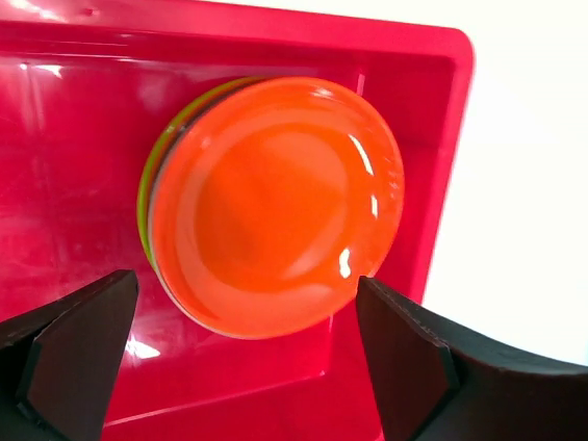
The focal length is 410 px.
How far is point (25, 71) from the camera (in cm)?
20.0
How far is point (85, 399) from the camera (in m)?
0.109
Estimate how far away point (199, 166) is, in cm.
19.6
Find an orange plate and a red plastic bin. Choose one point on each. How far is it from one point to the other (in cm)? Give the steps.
Orange plate: at (277, 197), depth ≈ 22.4 cm
Red plastic bin: at (55, 84), depth ≈ 20.7 cm
Gap in the image plane ≈ 12.7 cm
Depth gap = 22.4 - 20.7 = 1.7 cm
Total distance = √(gap in the image plane² + depth gap²) = √(12.7² + 1.7²) = 12.8 cm
